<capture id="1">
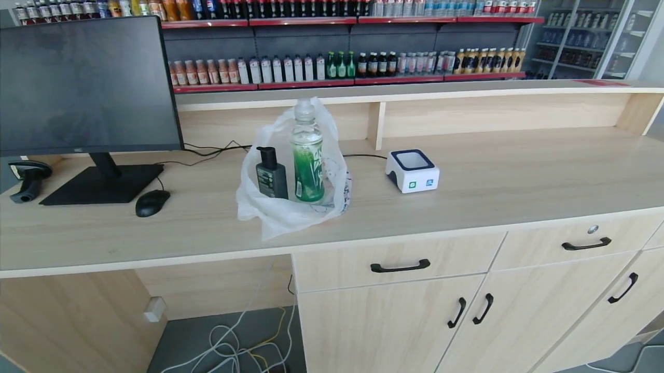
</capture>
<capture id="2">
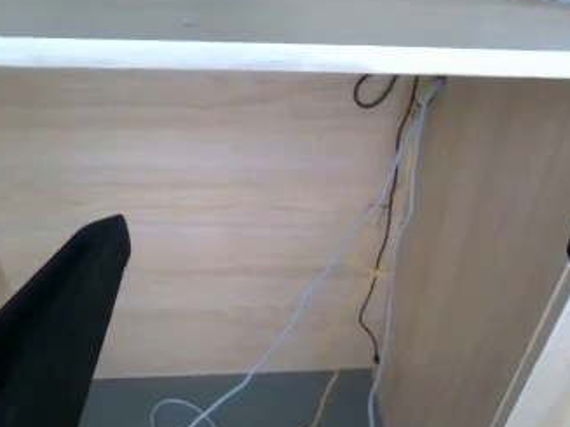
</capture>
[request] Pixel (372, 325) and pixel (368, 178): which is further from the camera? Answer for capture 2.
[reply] pixel (372, 325)
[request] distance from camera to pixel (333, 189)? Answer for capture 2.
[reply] roughly 40.0 inches
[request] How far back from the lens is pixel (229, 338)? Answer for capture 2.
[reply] roughly 48.2 inches
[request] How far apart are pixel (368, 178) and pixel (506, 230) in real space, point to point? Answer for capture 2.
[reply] roughly 15.4 inches
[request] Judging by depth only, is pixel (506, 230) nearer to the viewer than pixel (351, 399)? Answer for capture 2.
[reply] yes
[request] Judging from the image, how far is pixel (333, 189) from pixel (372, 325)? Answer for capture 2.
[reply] roughly 13.5 inches
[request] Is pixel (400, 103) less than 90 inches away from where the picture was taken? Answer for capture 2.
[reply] yes
